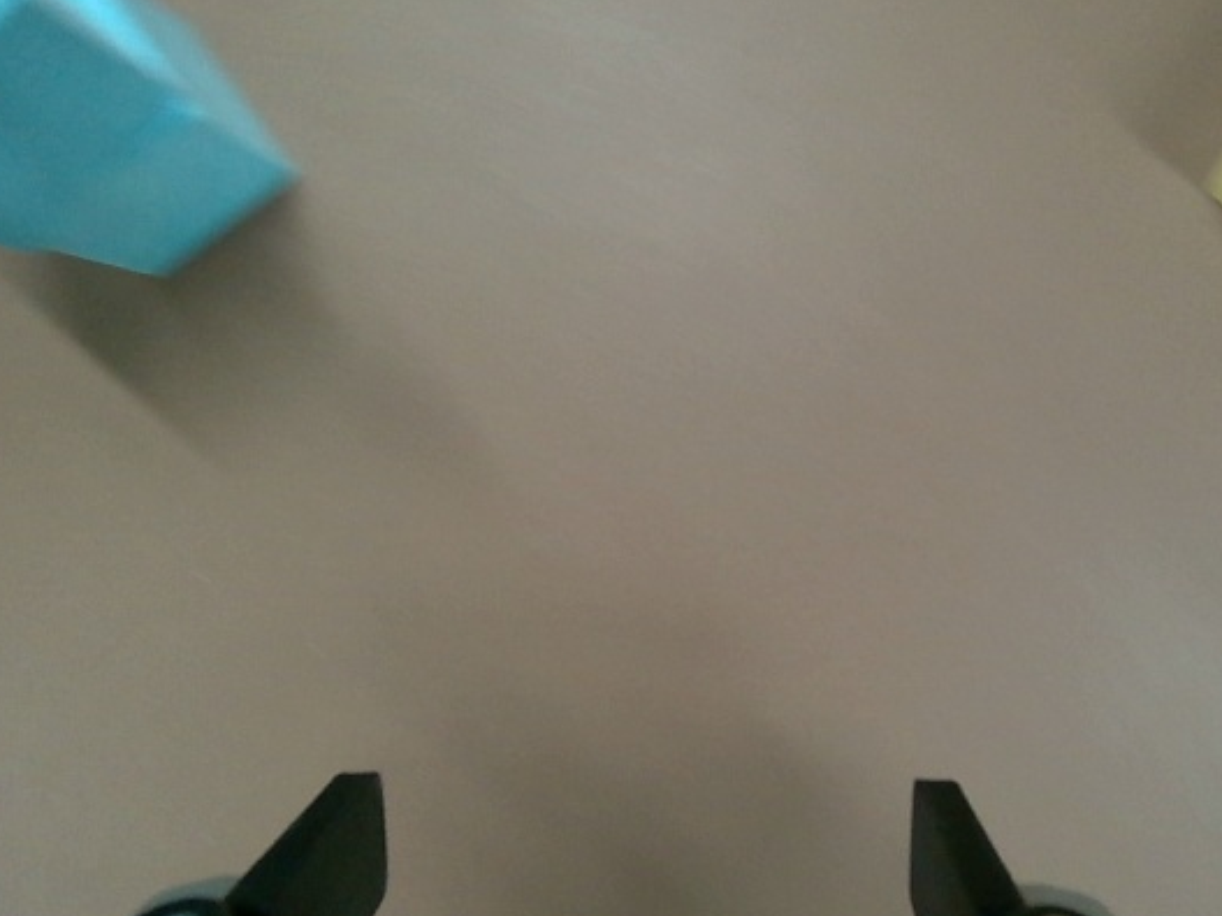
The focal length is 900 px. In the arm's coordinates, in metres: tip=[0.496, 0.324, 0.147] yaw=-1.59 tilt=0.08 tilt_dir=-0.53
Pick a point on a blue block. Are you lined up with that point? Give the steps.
Blue block: at (119, 154)
Where the gripper would land: (663, 620)
Error right in the image ≈ -0.148 m
Error up in the image ≈ 0.145 m
Image right, in the arm's axes = (cos(yaw), sin(yaw)) = (cos(-1.59), sin(-1.59)) = (-0.019, -1.000)
Image up, in the arm's axes = (-sin(yaw), cos(yaw)) = (1.000, -0.019)
Move = error right × image right + error up × image up = -0.148 × (-0.019, -1.000) + 0.145 × (1.000, -0.019) = (0.148, 0.145) m
Goal = tip + move = (0.496, 0.324) + (0.148, 0.145) = (0.644, 0.469) m
Length of the move = √(0.148² + 0.145²) = 0.207 m
Lined up (within 0.02 m)? 0.207 ≥ 0.02, so no
